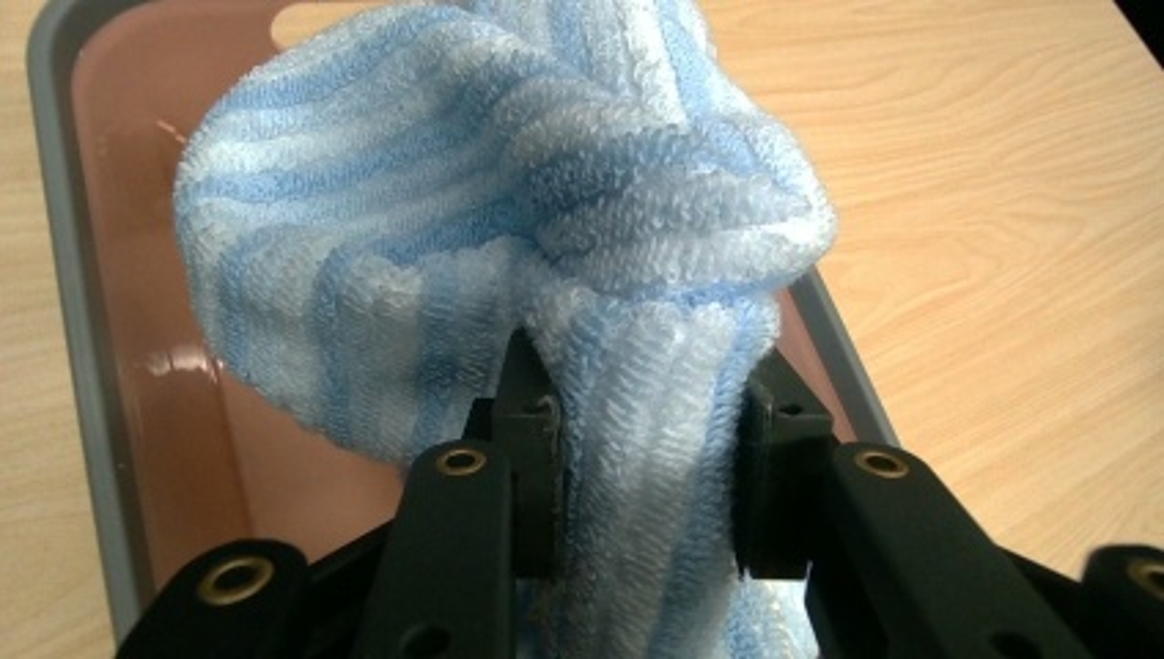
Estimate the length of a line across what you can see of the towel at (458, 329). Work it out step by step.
True span ~ 9.2 cm
Edge pixels: (204, 329), (778, 329)
Span in pixels = 778 - 204 = 574 px
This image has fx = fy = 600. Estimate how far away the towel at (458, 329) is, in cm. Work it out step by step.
Depth = focal length * true span / span in pixels = 600 * 9.2 / 574 = 9.6 cm
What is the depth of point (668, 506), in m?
0.079
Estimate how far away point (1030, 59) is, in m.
0.457
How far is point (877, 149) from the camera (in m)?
0.360
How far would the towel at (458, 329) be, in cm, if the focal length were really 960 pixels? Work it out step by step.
Depth = focal length * true span / span in pixels = 960 * 9.2 / 574 = 15.4 cm
